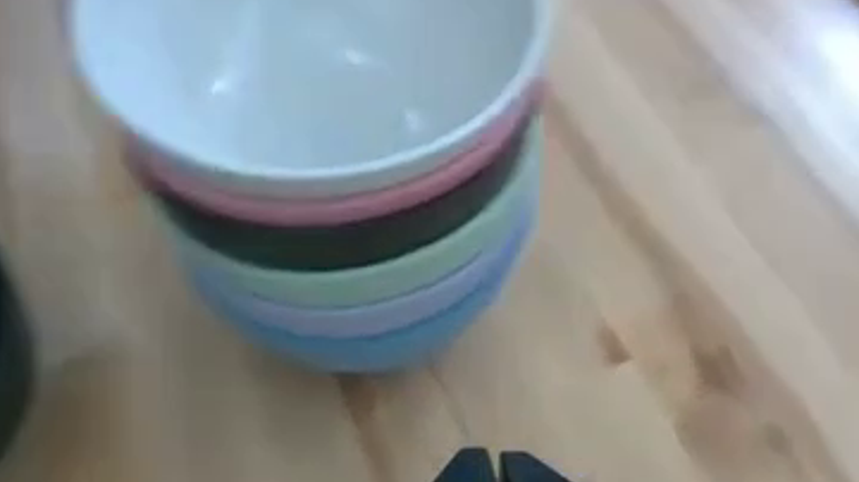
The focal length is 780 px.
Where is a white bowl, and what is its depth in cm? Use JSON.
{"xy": [309, 53], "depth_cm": 29.2}
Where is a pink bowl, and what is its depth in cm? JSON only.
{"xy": [366, 206], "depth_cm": 22.7}
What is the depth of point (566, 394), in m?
0.353
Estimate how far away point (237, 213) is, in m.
0.232
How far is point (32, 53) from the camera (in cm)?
47.9
